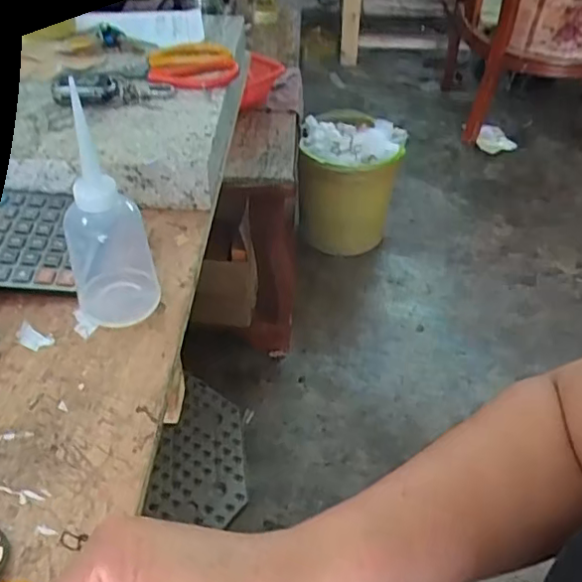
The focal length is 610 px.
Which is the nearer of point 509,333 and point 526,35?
point 509,333

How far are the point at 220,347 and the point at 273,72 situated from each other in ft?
2.00

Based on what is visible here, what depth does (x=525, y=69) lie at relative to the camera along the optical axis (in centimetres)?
211.9

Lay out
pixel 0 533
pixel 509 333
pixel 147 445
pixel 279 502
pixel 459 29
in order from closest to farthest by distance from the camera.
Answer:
pixel 0 533, pixel 147 445, pixel 279 502, pixel 509 333, pixel 459 29

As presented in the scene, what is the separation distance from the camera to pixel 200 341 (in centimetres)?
131.2

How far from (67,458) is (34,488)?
0.03 m

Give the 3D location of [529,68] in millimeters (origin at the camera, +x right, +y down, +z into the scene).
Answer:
(830, -775, 2119)

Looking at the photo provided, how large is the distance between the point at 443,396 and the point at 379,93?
1473 mm

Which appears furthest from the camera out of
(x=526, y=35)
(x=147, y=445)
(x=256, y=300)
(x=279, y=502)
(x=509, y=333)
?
(x=526, y=35)

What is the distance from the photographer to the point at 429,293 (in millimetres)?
1576

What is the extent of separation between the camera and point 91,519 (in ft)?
1.23

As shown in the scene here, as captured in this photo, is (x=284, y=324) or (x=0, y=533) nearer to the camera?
(x=0, y=533)

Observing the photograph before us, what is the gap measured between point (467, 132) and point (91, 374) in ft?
6.89

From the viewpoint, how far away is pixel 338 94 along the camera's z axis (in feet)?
8.36

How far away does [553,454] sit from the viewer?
0.32 metres

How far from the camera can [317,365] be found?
138.9 centimetres

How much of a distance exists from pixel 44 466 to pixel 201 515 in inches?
30.34

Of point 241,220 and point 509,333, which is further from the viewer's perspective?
point 509,333

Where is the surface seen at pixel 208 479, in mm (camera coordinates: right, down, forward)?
(-158, 358, 1161)

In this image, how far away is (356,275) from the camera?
1.64 m

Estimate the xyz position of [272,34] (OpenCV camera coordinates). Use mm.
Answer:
(-52, -723, 1718)

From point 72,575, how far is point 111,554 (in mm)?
15

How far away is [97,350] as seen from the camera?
47.2 centimetres
